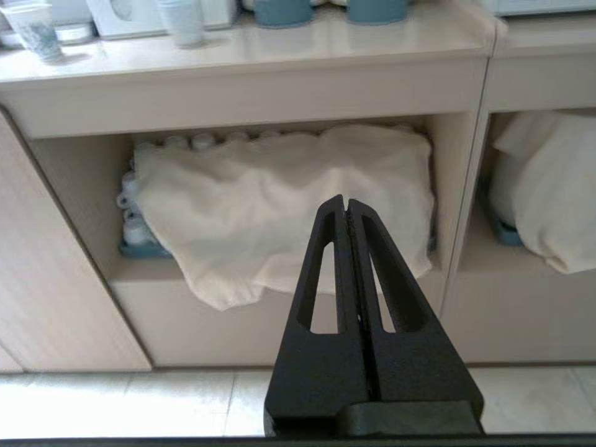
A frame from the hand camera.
### What's the distance between the spot at (x=133, y=170) and the spot at (x=21, y=328)? Give it in inches.
21.6 inches.

### what is distance of the spot at (x=133, y=170) to the camera
Give it in inches.
42.4 inches.

### Could you estimate how much farther the spot at (x=21, y=328) is from the camera than the spot at (x=300, y=195)? Give it in inches.
8.3 inches.

### Depth of the spot at (x=192, y=393) from the viewer? Give it in inches.
47.0 inches.

### camera to the spot at (x=85, y=185) distance pls
Give it in inches.
37.1 inches.

### Camera-wise, the spot at (x=167, y=281) or the spot at (x=22, y=424), which is closer?
The spot at (x=167, y=281).

